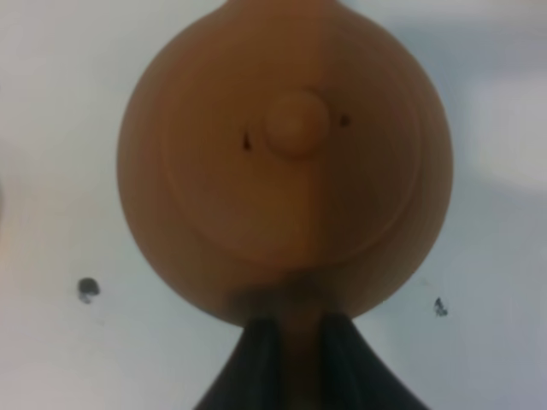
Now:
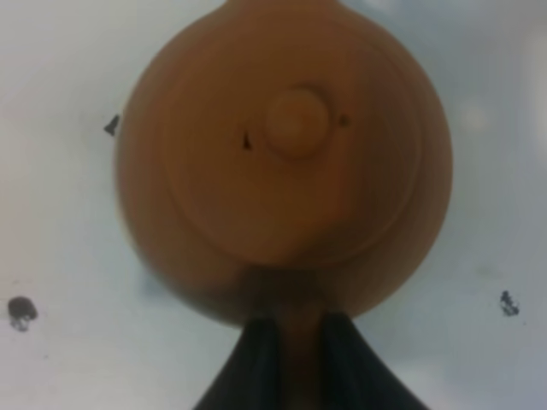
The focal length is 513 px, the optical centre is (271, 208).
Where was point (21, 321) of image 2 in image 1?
[87, 296]
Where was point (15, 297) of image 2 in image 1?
[85, 278]
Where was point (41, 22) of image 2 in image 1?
[121, 84]
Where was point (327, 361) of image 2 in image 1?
on the gripper
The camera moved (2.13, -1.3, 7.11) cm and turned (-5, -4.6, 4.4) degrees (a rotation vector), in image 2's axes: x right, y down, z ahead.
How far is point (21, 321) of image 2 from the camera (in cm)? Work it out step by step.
Match in image 1: (87, 296)
Lens distortion: small
Without the rotation = (87, 296) rotated by (5, 4.6, -4.4) degrees = (139, 261)
Parallax in x = 139 − 21 = 118 px
Pixels from centre = 139 − 271 = -132 px
Depth = (focal length × move right − pixels from centre × move ahead) / parallax = (513 × 2.13 − (-132) × 7.11) / 118 = (1092.69 − (-938.52)) / 118 = 2031.21 / 118 = 17.2 cm
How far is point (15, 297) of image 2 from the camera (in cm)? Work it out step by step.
Match in image 1: (85, 278)
Lens distortion: small
Without the rotation = (85, 278) rotated by (5, 4.6, -4.4) degrees = (136, 244)
Parallax in x = 136 − 15 = 121 px
Pixels from centre = 136 − 271 = -135 px
Depth = (focal length × move right − pixels from centre × move ahead) / parallax = (513 × 2.13 − (-135) × 7.11) / 121 = (1092.69 − (-959.85)) / 121 = 2052.54 / 121 = 17.0 cm
